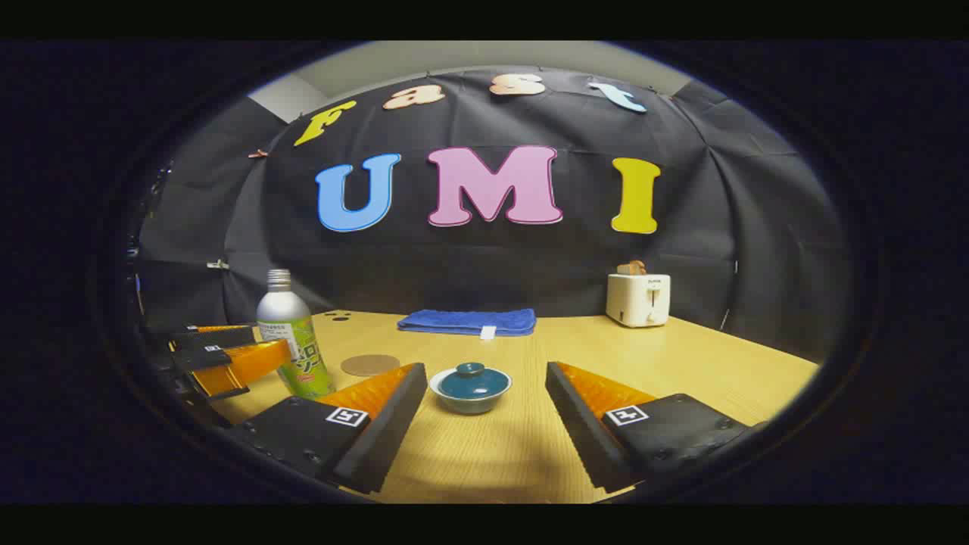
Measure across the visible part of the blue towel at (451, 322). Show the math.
Physical size ≈ 34.2 cm
Endpoints: (398, 323), (535, 321)
Size in pixels = sqrt((535 - 398)^2 + (323 - 321)^2) = 137 px
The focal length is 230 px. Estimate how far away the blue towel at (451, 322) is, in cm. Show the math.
Distance = focal length * physical size / size in pixels = 230 * 34.2 / 137 = 57.4 cm
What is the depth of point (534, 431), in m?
0.174
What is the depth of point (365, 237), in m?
0.611
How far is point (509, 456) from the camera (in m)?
0.139
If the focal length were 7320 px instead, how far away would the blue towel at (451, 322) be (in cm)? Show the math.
Distance = focal length * physical size / size in pixels = 7320 * 34.2 / 137 = 1827.3 cm
